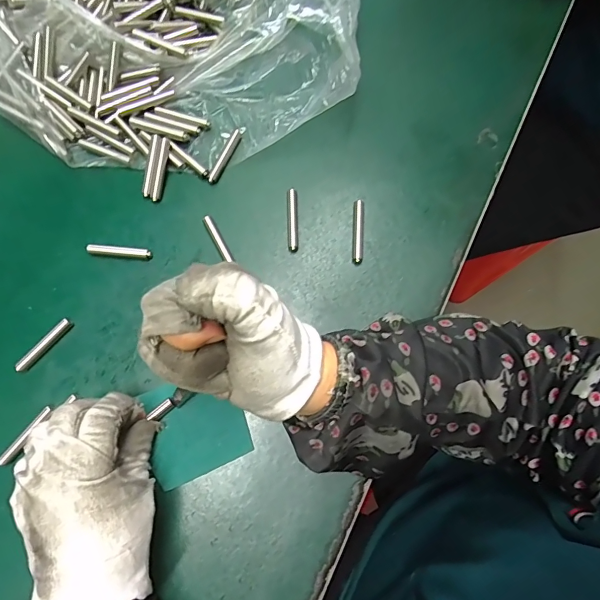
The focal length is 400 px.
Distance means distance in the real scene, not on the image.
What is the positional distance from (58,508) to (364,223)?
264 millimetres

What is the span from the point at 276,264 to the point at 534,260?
3.424ft

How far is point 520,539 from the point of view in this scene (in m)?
0.208

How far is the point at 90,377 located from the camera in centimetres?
29.3

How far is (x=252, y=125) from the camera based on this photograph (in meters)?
0.331

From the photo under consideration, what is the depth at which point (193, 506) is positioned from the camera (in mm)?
271

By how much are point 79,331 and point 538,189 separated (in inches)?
20.85

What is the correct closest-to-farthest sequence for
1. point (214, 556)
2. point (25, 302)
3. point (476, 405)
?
point (476, 405)
point (214, 556)
point (25, 302)

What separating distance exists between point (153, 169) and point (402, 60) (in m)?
0.234

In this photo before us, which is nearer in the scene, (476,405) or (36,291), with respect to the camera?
(476,405)

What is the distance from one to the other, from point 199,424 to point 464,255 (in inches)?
9.01

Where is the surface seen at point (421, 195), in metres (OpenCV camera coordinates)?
(0.095, -0.082, 0.314)

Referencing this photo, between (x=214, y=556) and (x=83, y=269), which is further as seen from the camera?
(x=83, y=269)

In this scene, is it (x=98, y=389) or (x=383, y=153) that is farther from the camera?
(x=383, y=153)

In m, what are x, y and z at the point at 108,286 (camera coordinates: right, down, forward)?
(-0.147, -0.011, 0.309)

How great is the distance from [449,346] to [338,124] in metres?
0.202

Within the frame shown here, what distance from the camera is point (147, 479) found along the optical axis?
0.248 meters

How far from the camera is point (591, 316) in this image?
45.76 inches

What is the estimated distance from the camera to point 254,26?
1.107 ft

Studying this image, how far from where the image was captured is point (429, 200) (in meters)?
0.313

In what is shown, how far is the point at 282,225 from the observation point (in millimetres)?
309

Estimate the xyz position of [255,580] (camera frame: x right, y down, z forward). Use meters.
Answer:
(-0.029, 0.182, 0.261)

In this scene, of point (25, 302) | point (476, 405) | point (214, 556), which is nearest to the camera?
point (476, 405)
